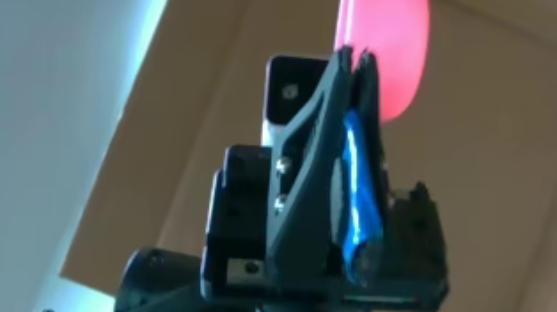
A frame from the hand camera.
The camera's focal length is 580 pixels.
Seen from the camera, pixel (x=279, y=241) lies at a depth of 0.212 m.
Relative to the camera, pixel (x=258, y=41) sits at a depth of 0.998 m.
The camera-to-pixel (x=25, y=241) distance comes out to 2.245 m.
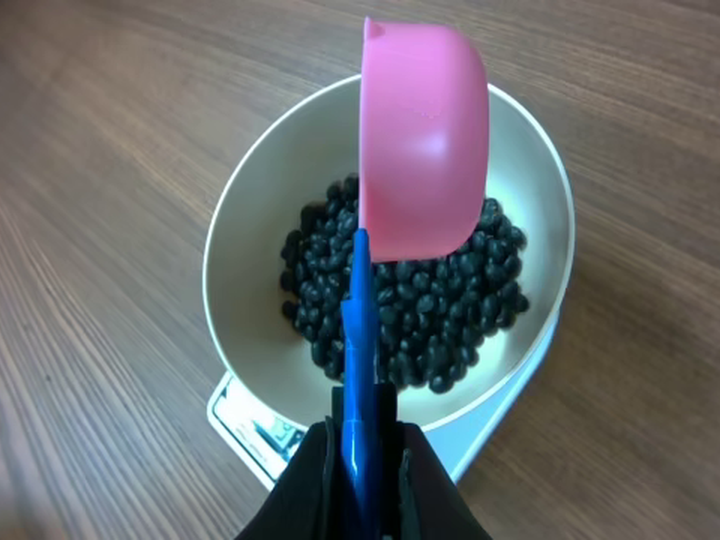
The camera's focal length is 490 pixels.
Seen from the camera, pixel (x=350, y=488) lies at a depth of 0.075 m.
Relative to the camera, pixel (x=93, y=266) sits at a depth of 0.429 m.
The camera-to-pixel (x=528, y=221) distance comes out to 0.233 m.
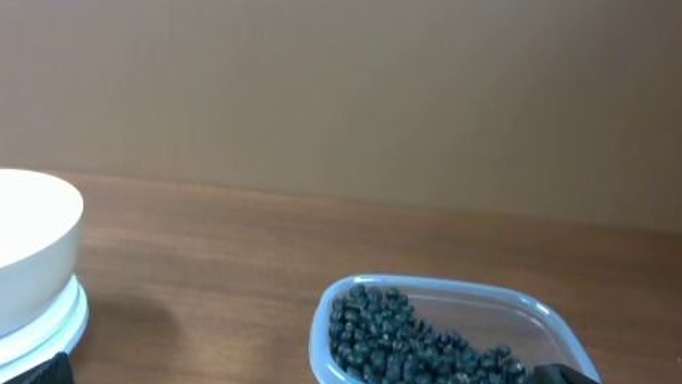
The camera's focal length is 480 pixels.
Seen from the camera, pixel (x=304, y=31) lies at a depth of 0.558 m.
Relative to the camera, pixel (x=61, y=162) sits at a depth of 0.629 m.
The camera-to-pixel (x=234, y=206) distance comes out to 0.584 m.
